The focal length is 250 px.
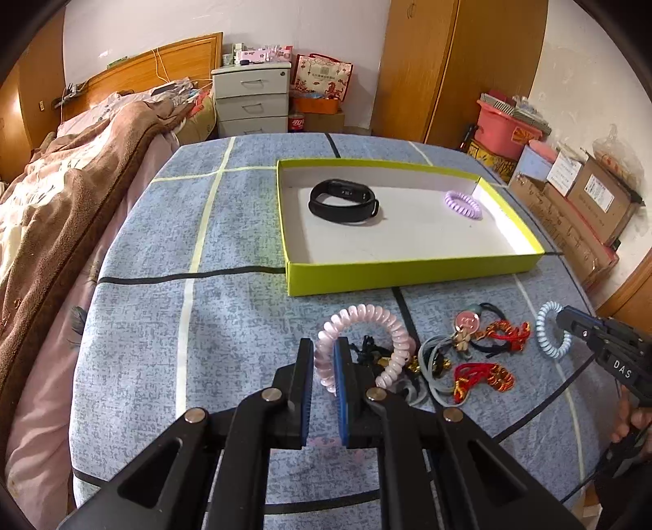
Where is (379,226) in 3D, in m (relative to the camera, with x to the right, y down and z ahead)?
(0.054, -0.051, 0.230)

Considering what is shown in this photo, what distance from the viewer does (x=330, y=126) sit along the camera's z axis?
1406 mm

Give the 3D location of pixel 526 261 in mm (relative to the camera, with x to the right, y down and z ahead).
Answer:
(213, -20, 197)

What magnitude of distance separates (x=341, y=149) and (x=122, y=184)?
498 millimetres

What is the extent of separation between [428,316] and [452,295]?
0.036 m

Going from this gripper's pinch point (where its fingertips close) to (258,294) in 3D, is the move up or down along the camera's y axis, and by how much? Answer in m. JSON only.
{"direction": "up", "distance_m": 0.025}

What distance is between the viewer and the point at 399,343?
0.131 m

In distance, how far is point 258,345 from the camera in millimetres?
151

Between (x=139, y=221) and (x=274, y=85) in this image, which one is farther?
(x=274, y=85)

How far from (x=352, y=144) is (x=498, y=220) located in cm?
24.5

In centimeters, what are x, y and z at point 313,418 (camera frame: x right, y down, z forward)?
(-0.5, 7.9, 12.8)

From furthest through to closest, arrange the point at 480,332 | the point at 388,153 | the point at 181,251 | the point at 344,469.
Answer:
the point at 388,153 → the point at 181,251 → the point at 480,332 → the point at 344,469

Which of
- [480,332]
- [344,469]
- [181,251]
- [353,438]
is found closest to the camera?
[353,438]

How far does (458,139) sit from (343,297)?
3.924ft

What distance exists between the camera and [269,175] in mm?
275

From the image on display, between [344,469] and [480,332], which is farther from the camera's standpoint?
[480,332]

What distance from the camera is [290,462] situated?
0.360 feet

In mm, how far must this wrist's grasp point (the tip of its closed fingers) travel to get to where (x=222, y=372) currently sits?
64

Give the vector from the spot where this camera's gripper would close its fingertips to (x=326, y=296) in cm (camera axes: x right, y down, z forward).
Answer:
(0.3, -2.3, 4.8)

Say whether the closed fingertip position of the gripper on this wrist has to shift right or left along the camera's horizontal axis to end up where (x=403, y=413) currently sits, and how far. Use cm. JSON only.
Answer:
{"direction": "right", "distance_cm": 2.5}

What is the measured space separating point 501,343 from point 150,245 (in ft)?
1.052

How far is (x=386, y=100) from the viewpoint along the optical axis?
1244 mm

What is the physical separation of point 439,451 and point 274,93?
138.5 centimetres

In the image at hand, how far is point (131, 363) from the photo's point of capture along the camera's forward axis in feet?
0.414

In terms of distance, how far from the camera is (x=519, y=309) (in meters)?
0.188

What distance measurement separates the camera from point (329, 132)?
1.435 meters

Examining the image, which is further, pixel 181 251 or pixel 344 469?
pixel 181 251
